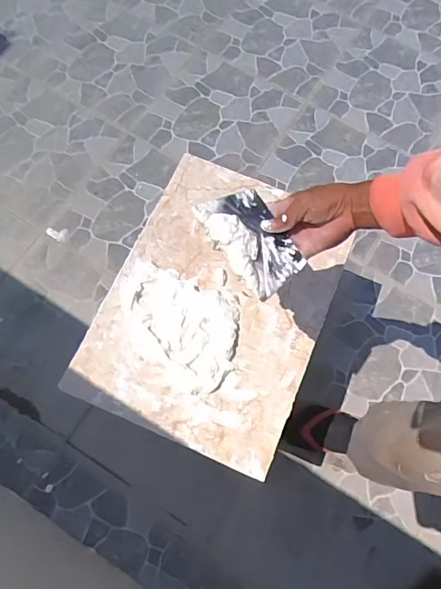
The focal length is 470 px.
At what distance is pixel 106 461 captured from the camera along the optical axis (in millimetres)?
1047

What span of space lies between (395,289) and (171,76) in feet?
2.88

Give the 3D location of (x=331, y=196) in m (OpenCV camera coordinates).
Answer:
(0.131, -0.115, 0.552)

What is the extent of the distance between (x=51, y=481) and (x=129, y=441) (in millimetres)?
183

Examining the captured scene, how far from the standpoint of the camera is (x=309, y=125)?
4.433ft

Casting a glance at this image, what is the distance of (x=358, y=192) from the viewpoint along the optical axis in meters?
0.55

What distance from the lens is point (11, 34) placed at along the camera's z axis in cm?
140.1

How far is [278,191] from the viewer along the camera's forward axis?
34.25 inches

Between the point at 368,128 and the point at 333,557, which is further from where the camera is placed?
the point at 368,128

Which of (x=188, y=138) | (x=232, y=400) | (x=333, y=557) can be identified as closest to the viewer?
(x=232, y=400)

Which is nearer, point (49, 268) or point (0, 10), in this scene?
point (49, 268)

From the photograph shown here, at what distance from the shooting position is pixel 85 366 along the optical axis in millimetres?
763

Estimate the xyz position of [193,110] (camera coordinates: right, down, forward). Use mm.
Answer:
(-77, -525, 1339)

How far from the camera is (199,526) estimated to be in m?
1.00

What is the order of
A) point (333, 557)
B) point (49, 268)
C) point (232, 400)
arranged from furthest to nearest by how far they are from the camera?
point (49, 268), point (333, 557), point (232, 400)

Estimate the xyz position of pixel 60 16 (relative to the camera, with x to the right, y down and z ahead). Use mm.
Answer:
(-484, -840, 1418)

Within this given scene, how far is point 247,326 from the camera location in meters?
0.79

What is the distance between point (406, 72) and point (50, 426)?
139.0cm

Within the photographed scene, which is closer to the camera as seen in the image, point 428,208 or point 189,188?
point 428,208

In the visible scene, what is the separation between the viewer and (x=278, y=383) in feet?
2.51

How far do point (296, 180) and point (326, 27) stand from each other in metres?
0.54

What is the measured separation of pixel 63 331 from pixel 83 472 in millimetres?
334

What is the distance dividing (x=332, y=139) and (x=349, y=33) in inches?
14.90
